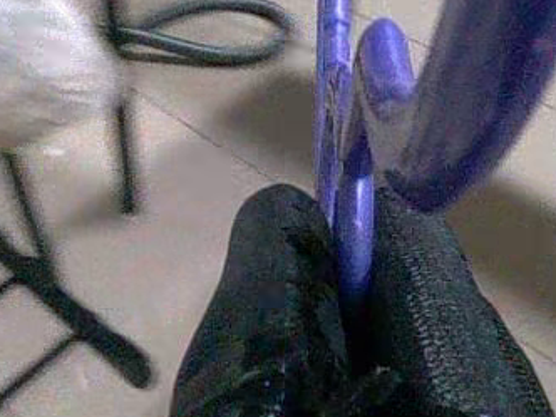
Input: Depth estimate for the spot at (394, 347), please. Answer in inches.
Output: Its depth is about 2.5 in.
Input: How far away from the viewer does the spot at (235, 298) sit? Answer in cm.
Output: Approximately 6.9 cm.
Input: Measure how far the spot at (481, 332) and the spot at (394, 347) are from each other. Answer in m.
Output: Looks like 0.008 m.
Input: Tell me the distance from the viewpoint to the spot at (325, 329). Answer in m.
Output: It's about 0.066 m away.
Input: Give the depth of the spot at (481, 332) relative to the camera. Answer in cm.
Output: Approximately 6.4 cm.
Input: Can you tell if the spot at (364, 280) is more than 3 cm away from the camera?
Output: Yes
